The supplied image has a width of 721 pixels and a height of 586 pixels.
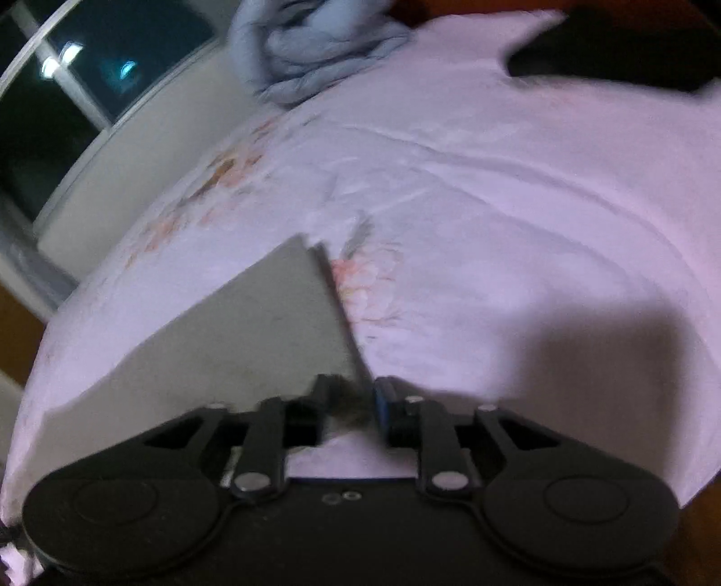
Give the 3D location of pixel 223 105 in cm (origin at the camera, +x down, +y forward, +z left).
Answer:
(-103.9, 139.1, 68.4)

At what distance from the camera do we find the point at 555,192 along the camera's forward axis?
0.578 ft

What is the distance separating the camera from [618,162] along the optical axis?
15.8cm

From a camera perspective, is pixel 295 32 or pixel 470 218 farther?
pixel 295 32

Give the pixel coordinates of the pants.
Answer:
(252, 325)

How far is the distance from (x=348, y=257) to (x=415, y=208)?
2.45 inches

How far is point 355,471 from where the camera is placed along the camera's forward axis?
145 mm

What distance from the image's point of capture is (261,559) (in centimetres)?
3.8

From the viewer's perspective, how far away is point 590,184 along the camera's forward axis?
0.16 metres

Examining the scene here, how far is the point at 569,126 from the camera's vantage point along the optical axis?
0.661 ft

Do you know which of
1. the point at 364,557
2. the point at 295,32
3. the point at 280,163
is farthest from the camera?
the point at 295,32

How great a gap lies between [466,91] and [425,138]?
0.11 metres

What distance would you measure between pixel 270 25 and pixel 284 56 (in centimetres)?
8.8

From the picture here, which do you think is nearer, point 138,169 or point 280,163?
point 280,163

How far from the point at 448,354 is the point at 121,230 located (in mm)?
1952

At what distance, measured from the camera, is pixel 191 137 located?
141.3 centimetres

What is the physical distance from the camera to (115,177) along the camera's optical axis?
1.34 meters

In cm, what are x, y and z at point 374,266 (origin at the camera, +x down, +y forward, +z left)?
(-2.8, 22.2, -1.1)

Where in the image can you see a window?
(67,90)
